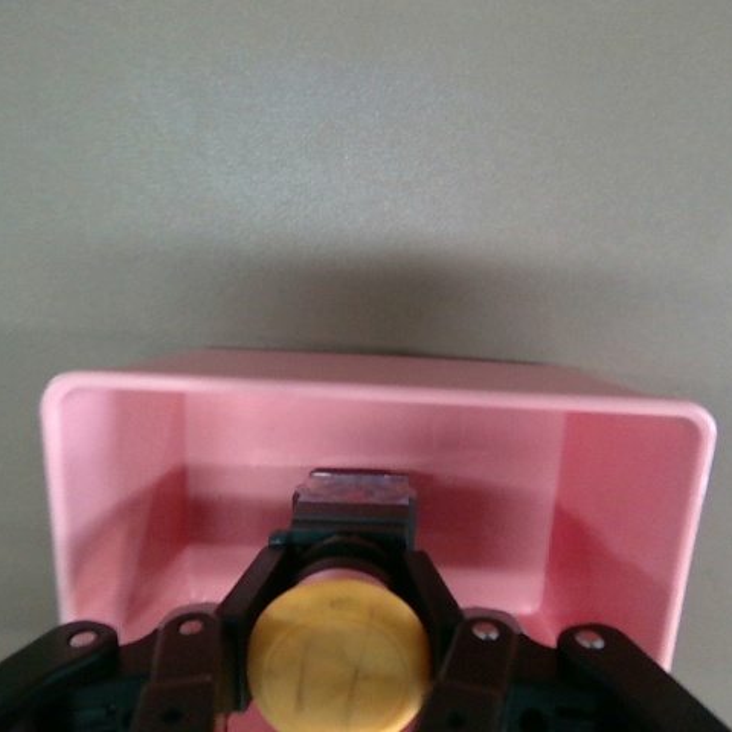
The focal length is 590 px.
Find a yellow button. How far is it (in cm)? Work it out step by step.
Location: (339, 647)
Opposite edges: (249, 655), (429, 655)
Size in the image = 429 - 249 = 180 px
Actual size ≈ 3.6 cm
Distance from the camera = focal length · actual size / size in the image = 590 · 3.6 / 180 = 11.8 cm
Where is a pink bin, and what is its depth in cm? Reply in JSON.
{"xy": [558, 479], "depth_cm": 20.3}
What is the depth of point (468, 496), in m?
0.203
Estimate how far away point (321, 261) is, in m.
0.186
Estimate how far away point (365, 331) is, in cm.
19.1
